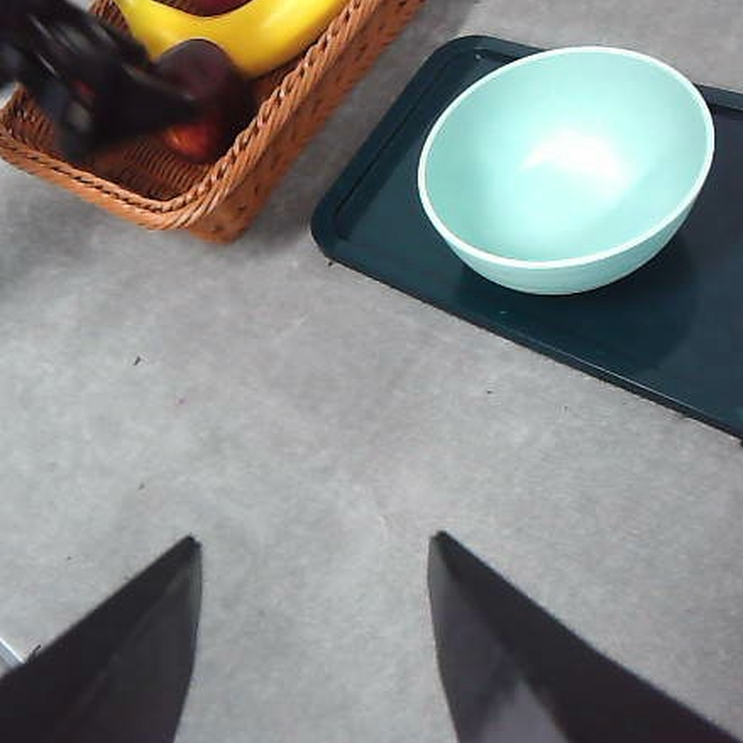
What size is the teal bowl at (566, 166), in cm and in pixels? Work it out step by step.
True size ≈ 12.1 cm
Edges: (468, 265), (667, 66)
Apparent size = √((667 - 468)² + (265 - 66)²) = 281 px
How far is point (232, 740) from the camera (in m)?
0.319
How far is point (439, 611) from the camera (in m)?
0.111
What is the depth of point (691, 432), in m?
0.315
